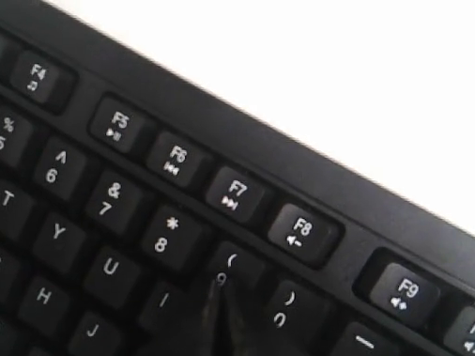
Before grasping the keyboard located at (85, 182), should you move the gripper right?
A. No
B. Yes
A.
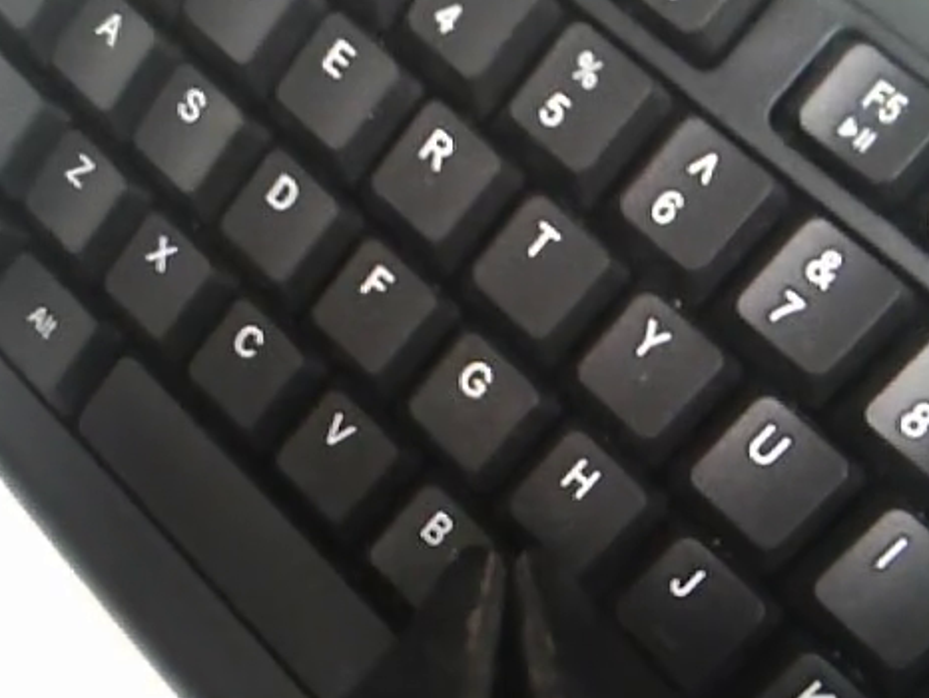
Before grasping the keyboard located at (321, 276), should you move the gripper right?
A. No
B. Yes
A.
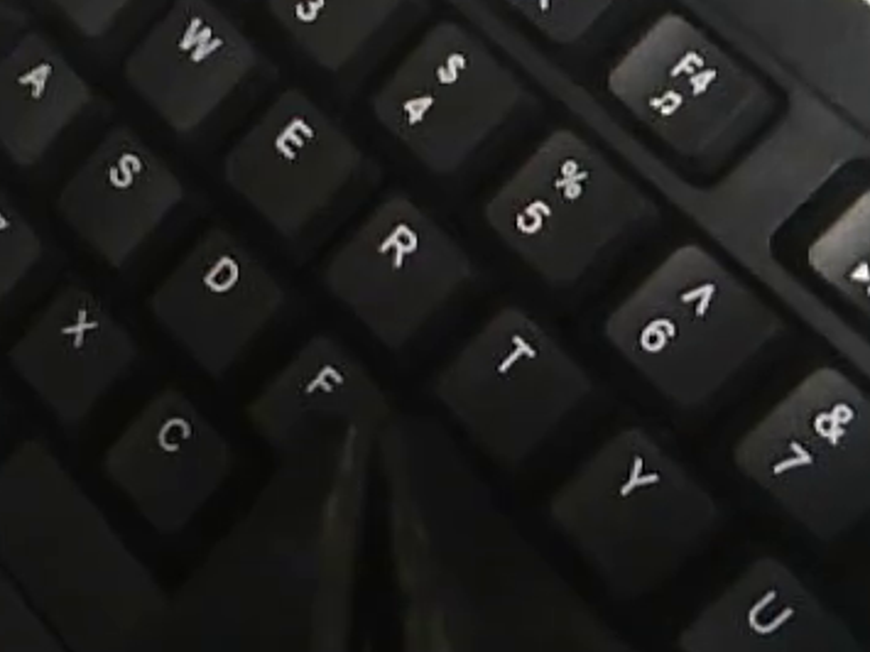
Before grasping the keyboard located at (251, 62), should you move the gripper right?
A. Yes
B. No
B.
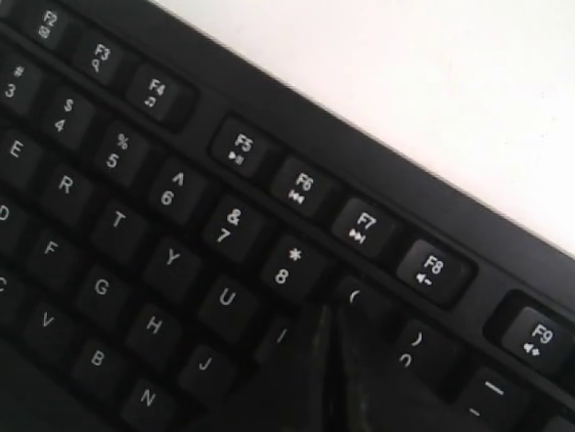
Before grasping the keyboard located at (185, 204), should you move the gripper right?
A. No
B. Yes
A.
